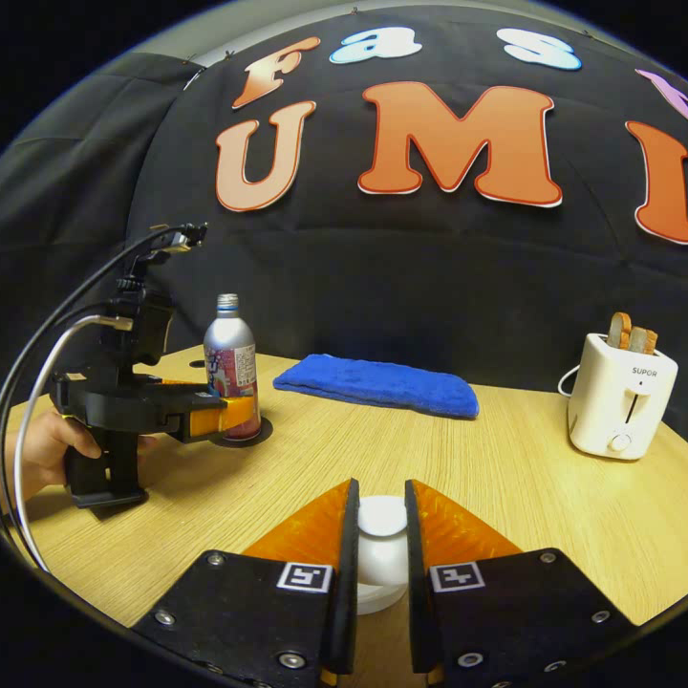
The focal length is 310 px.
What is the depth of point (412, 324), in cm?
62.8
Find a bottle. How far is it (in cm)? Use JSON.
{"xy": [228, 345], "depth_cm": 31.7}
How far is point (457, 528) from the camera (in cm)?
9.8
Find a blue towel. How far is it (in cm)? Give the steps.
Location: (352, 380)
Opposite edges: (287, 370), (475, 398)
Span in the image = √((475 - 287)² + (398 - 370)²) = 190 px
Real span ≈ 36.6 cm
Depth = focal length · real span / span in the image = 310 · 36.6 / 190 = 59.7 cm
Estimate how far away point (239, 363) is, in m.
0.328
